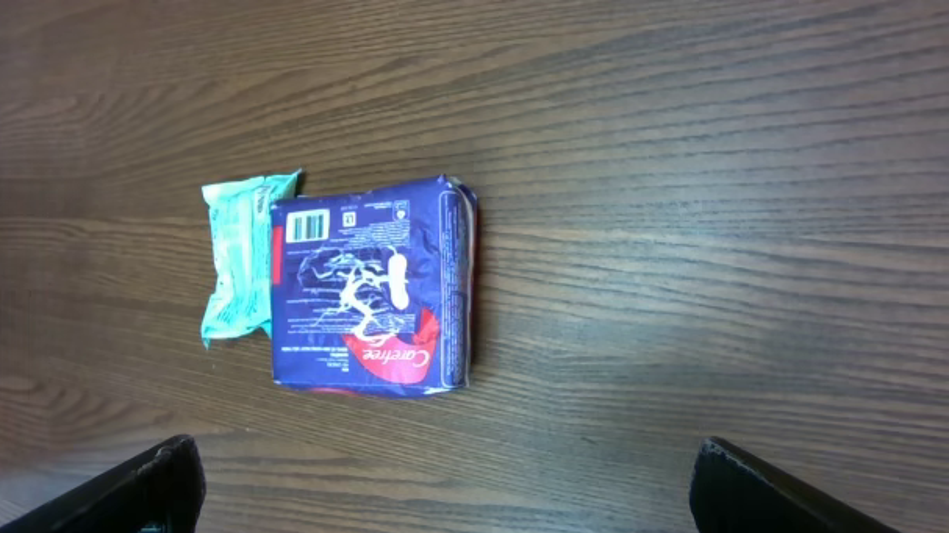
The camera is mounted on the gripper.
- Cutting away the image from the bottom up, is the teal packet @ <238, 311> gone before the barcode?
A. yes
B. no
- A.
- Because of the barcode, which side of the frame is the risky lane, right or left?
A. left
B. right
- A.
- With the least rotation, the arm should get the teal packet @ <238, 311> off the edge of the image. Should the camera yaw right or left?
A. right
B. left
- A.
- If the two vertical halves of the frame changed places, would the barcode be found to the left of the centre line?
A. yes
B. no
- B.
